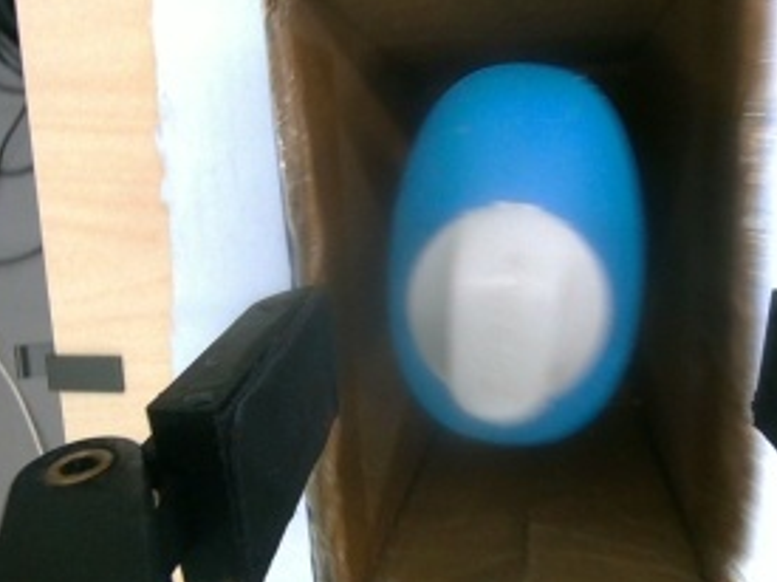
With the gripper fingers opening to 0.9 inches, is the white cap located at x=509, y=289 too wide to fit between them?
a: Yes
b: No
a
Which way does the white cap located at x=509, y=289 need to move, left or right, to be horizontally centred in the photo?
a: right
b: left
b
